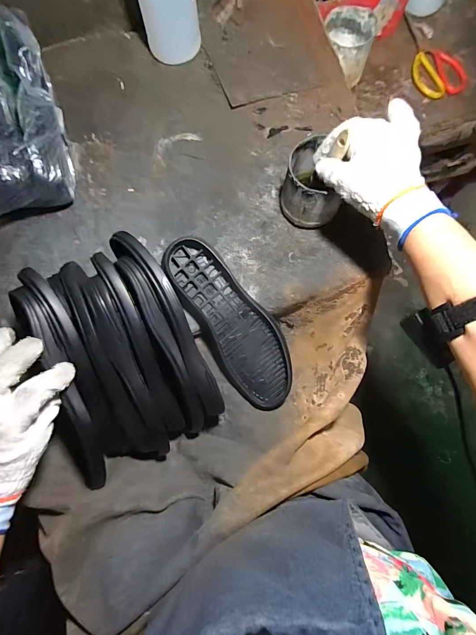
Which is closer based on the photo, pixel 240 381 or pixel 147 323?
pixel 147 323

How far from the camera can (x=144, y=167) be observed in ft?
1.799

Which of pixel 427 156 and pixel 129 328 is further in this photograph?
pixel 427 156

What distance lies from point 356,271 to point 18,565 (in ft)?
3.792

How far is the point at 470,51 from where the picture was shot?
684 mm

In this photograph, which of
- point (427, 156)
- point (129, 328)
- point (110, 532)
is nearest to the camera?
point (129, 328)

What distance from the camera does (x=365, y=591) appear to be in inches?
7.63

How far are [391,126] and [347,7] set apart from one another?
0.348 metres

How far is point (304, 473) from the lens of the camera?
405mm

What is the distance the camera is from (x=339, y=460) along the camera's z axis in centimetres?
43.2

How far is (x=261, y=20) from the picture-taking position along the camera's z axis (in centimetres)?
60.8

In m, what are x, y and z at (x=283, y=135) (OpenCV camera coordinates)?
(0.078, -0.302, 0.568)

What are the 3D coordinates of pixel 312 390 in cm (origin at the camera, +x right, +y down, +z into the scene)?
(13.1, 13.2, 53.7)

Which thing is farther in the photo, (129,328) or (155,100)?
(155,100)

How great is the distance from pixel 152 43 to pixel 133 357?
0.564m

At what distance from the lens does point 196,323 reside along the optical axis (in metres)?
0.478

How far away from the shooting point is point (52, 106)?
1.572ft

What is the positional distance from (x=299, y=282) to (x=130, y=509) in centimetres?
40.7

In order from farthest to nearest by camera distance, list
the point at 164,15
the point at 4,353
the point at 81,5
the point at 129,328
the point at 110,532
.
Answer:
the point at 81,5
the point at 164,15
the point at 110,532
the point at 129,328
the point at 4,353

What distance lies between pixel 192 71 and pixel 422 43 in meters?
0.475

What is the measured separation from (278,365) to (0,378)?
0.340 m

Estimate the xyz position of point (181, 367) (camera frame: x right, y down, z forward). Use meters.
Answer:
(-0.073, 0.069, 0.405)

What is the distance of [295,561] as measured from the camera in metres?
0.234
